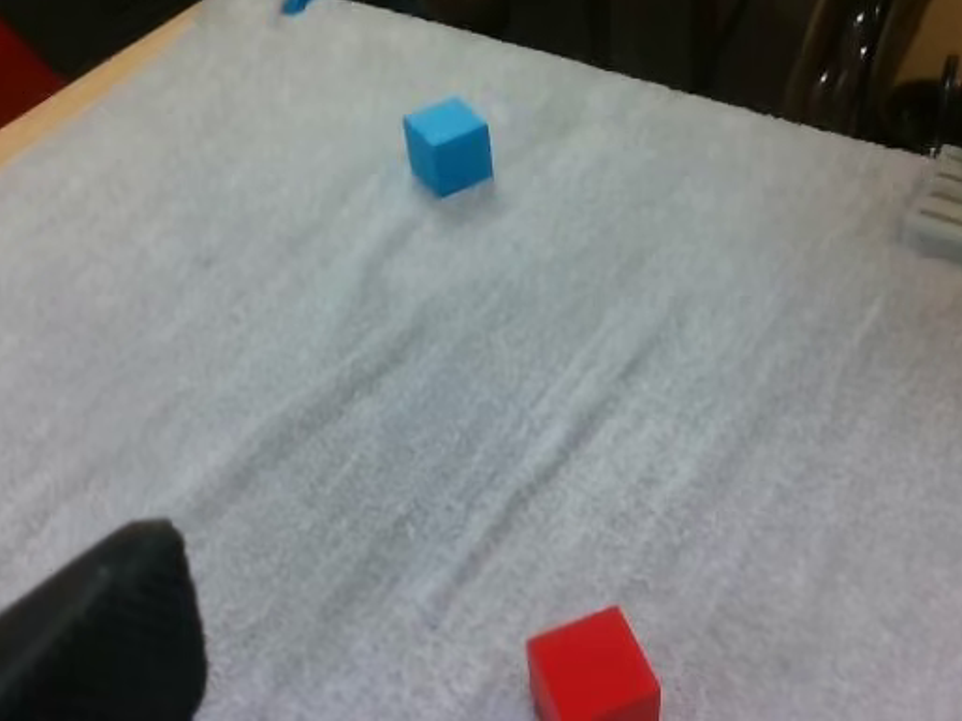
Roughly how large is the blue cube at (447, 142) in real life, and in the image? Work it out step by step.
Actual size ~ 4.9 cm
Edge pixels: (434, 103), (463, 190)
Apparent size = sqrt((463 - 434)**2 + (190 - 103)**2) = 92 px
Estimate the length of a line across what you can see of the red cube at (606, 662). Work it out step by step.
Actual size ~ 3.7 cm
Edge pixels: (528, 662), (650, 662)
Apparent size = 650 - 528 = 122 px
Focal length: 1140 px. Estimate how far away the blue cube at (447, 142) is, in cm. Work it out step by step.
Distance = focal length * actual size / apparent size = 1140 * 4.9 / 92 = 60.7 cm
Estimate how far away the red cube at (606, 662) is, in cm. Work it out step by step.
Distance = focal length * actual size / apparent size = 1140 * 3.7 / 122 = 34.6 cm
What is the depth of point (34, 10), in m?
0.941
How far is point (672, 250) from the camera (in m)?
0.551
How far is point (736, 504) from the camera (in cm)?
43.6
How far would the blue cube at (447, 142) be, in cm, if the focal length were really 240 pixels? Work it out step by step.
Distance = focal length * actual size / apparent size = 240 * 4.9 / 92 = 12.8 cm
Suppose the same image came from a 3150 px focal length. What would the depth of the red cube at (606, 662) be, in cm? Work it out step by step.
Distance = focal length * actual size / apparent size = 3150 * 3.7 / 122 = 95.5 cm
